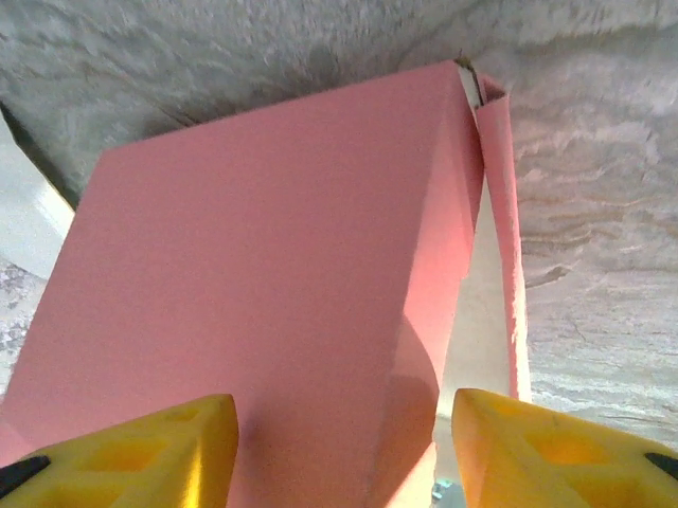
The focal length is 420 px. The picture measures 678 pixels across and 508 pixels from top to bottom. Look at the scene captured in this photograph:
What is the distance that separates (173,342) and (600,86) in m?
0.139

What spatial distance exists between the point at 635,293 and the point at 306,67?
15.0 cm

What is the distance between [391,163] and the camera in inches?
4.13

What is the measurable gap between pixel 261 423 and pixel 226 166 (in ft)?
0.288

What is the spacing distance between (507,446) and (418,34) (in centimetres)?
10.7

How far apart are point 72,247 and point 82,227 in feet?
0.033

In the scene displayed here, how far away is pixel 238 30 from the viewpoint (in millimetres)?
141

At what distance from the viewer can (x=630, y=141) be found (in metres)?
0.115

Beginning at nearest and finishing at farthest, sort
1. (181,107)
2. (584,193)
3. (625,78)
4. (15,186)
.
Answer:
(625,78)
(584,193)
(181,107)
(15,186)

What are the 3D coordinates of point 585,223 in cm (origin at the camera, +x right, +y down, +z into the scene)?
(8.5, -1.1, 14.3)

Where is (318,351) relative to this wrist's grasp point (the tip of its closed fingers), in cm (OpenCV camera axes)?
(-0.6, -1.3, 0.2)

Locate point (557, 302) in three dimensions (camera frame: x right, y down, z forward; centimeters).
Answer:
(9.6, 2.1, 18.2)

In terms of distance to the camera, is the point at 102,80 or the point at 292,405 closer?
the point at 292,405

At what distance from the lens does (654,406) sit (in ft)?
0.705

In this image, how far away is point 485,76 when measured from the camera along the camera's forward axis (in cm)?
11.8

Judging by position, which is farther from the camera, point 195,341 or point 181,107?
point 181,107

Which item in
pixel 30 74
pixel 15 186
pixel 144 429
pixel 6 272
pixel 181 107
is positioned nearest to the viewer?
pixel 144 429

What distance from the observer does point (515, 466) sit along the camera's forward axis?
0.203 ft

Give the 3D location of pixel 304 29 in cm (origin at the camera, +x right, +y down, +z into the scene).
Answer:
(-1.1, -7.1, 13.0)

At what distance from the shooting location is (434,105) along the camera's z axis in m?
0.104

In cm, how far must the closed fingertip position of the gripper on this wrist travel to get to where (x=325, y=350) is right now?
1.4

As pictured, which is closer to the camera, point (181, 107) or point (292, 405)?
point (292, 405)

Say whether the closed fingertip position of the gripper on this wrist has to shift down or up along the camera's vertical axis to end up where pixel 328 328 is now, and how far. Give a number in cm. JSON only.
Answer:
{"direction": "up", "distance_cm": 1.8}

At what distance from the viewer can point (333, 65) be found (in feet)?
0.446

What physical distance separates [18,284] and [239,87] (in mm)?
626

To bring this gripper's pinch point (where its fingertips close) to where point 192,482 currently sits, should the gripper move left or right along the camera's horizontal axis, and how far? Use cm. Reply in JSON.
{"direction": "left", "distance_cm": 2.6}

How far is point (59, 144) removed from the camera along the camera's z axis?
263 mm
